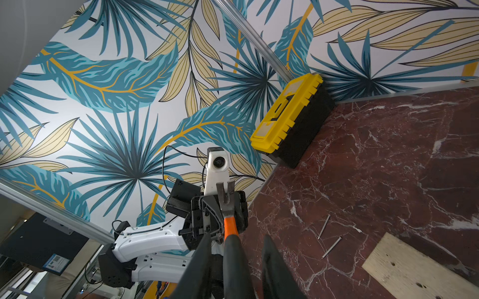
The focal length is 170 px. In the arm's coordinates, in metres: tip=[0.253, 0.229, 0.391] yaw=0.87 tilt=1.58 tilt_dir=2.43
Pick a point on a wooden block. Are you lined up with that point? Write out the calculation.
Wooden block: at (413, 277)
Spot straight below the gripper: (243, 247)
Error right in the image: about 0.054 m
Error up in the image: about 0.094 m, after correcting for the viewing angle (in raw pixels, the point is below the landing spot)
Image right, in the arm's axes = (cos(yaw), sin(yaw)) = (cos(0.87), sin(0.87)) = (0.645, 0.764)
Image up, in the arm's axes = (-sin(yaw), cos(yaw)) = (-0.764, 0.645)
Move = error right * image right + error up * image up = 0.054 * (0.645, 0.764) + 0.094 * (-0.764, 0.645) = (-0.037, 0.102) m
Goal = tip + move = (0.253, 0.229) + (-0.037, 0.102) = (0.216, 0.331) m
Distance to move = sqrt((-0.037)^2 + 0.102^2) = 0.109 m
Lined up (within 0.02 m)? 0.109 >= 0.02, so no
